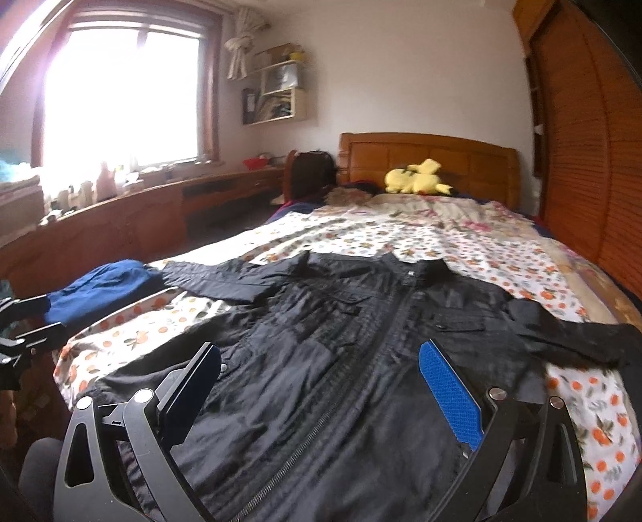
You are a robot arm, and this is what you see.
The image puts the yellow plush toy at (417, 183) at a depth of 1.52m.
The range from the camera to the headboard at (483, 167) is 1.44m.
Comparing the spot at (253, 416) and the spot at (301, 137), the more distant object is the spot at (301, 137).
